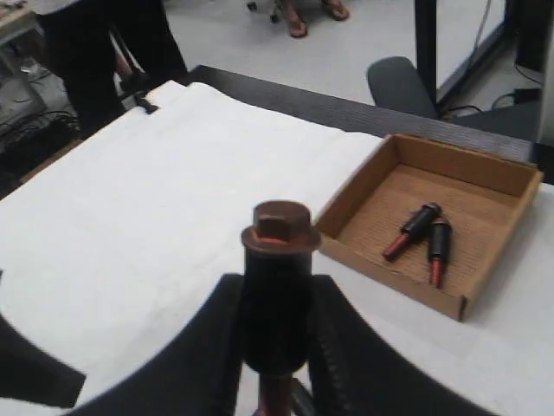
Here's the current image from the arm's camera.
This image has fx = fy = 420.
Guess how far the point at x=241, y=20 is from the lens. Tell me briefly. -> Approximately 2.934 m.
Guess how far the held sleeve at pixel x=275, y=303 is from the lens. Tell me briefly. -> Approximately 0.104 m.
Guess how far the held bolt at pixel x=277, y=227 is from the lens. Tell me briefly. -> Approximately 0.102 m.
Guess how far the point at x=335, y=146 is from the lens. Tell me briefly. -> Approximately 0.549 m.
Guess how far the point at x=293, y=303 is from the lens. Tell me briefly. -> Approximately 0.105 m.
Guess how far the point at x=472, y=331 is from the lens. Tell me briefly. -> Approximately 0.341 m.
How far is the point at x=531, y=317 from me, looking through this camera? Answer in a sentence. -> The camera is 0.336 m from the point at x=531, y=317.
